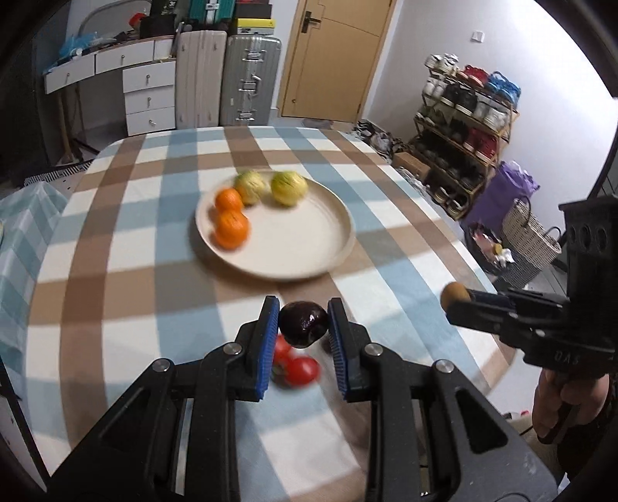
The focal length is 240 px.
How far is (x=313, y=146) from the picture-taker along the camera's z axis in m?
0.576

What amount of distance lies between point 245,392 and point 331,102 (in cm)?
299.6

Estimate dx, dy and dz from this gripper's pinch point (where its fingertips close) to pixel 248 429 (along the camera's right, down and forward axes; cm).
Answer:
(-4.9, 13.3, 3.0)

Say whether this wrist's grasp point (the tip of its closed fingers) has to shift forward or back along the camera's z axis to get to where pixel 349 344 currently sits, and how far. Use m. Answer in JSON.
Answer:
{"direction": "back", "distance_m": 0.047}

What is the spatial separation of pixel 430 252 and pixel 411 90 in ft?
8.241

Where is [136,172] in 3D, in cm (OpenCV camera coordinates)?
(-32.7, -13.9, 37.1)

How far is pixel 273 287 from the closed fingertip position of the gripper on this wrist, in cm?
15.0

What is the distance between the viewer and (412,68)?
1.886m

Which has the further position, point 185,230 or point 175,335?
point 185,230

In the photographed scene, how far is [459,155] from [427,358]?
1.851 meters

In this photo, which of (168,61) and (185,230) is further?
(168,61)

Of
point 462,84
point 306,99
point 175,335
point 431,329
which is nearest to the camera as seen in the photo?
point 175,335

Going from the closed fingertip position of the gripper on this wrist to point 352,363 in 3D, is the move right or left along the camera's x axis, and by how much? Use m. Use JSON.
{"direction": "right", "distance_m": 0.017}

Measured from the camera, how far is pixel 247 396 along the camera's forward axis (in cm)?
6.4

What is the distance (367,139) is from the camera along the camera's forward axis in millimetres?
2149

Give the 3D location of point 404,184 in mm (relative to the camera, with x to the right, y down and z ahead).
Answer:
(256, -148, 549)

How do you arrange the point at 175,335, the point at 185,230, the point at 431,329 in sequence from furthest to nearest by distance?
the point at 185,230
the point at 431,329
the point at 175,335

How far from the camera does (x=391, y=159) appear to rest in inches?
75.16

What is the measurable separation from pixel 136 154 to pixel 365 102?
9.757 ft

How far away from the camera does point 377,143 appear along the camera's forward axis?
6.916 ft

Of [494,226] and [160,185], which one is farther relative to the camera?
[494,226]

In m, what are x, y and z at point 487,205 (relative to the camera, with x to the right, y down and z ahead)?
(1.224, -0.248, 1.208)

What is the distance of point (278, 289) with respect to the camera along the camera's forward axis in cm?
27.4

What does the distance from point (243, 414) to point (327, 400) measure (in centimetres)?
8.1

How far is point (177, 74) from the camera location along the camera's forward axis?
3.704 ft

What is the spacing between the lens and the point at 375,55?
2.103 m

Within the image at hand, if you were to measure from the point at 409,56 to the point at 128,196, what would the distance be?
295.3cm
